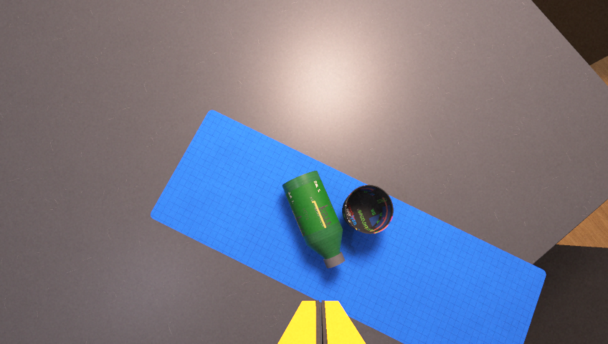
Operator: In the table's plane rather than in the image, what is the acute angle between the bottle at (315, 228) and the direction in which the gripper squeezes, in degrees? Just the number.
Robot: 68
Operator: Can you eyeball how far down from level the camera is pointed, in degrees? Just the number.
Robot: 80
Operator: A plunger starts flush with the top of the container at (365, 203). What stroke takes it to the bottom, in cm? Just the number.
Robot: 5.2
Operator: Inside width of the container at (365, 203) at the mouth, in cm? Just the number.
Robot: 6.9
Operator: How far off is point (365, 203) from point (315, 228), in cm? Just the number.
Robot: 11.0
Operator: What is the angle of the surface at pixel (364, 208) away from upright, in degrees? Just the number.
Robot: 90
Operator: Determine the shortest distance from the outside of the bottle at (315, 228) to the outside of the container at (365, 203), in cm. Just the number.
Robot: 1.1
